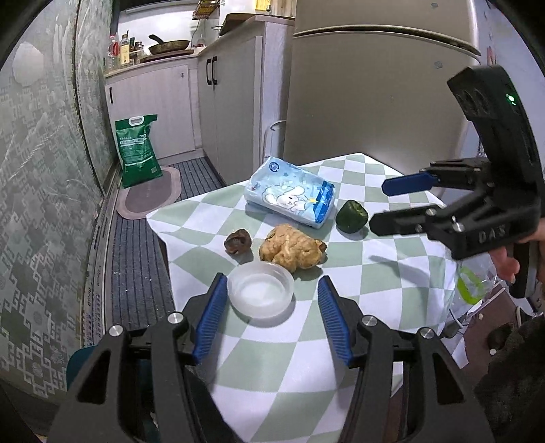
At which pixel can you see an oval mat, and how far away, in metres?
x=150, y=198, 0.976m
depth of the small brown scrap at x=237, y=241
0.156m.
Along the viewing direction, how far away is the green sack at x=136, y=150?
0.991m.
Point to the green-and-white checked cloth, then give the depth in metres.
x=392, y=273, 0.128m
